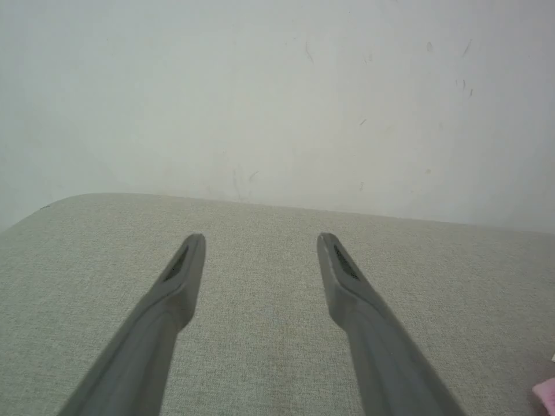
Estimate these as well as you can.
Operator: Say whether the point at (x=484, y=340) sits closer to the lens than the point at (x=193, y=121) does. (yes/no)
Robot: Yes
Operator: Compare the point at (x=128, y=109) with the point at (x=194, y=18): which one is closer to the camera?
Robot: The point at (x=194, y=18)
Operator: the depth at the point at (x=250, y=121)?
Robot: About 21.2 in
Operator: between the point at (x=248, y=77) and the point at (x=233, y=390) which is further from camera
Robot: The point at (x=248, y=77)
Operator: What distance separates the point at (x=193, y=121) from the point at (x=194, y=18)?
Robot: About 6.8 in
Operator: Between the point at (x=250, y=121) and the point at (x=248, y=77), how far is it?
Robot: About 3.1 in
